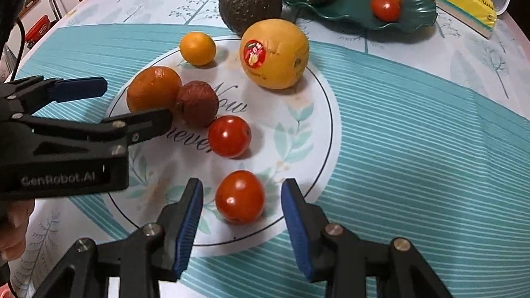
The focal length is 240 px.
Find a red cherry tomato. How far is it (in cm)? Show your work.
Location: (228, 131)
Edges: (208, 135), (251, 137)
Apparent size = √((251 − 208)² + (137 − 135)²) = 43 px
True size ≈ 2.7 cm
Depth = focal length × true size / apparent size = 240 × 2.7 / 43 = 15.1 cm
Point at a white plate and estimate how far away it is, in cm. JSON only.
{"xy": [295, 124], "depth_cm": 16.7}
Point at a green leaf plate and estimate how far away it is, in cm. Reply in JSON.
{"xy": [351, 7], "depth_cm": 23.9}
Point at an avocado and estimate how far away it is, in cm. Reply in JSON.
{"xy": [248, 0], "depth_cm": 19.0}
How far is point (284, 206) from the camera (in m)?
0.12
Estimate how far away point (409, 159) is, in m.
0.14
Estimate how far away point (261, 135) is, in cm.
16.6
